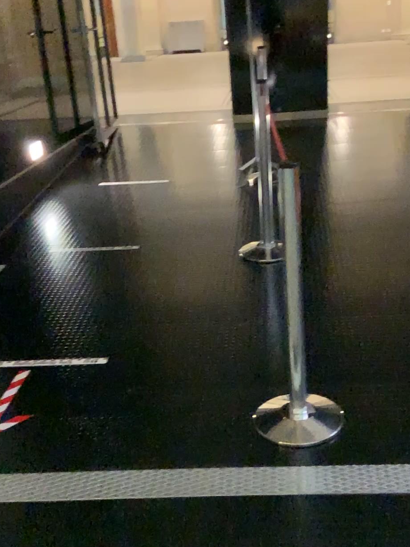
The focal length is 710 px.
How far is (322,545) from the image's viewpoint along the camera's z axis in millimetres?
2092

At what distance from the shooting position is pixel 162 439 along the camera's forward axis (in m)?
2.68

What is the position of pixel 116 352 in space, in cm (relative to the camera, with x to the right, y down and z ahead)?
(-42, 37, 336)

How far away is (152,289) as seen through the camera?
4.00m

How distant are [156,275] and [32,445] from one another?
5.35 feet

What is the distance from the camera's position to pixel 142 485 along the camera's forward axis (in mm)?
2424

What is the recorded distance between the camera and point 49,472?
255 cm

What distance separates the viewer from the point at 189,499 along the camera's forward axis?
235 cm

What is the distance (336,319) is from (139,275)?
1.29 meters

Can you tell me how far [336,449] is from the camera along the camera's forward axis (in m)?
2.51

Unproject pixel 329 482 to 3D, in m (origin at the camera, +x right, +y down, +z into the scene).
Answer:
(0.42, 0.71, 2.35)

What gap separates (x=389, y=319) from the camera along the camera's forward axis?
340cm

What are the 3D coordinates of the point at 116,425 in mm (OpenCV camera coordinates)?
(-352, 603, 2792)

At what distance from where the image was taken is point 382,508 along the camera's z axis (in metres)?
2.21
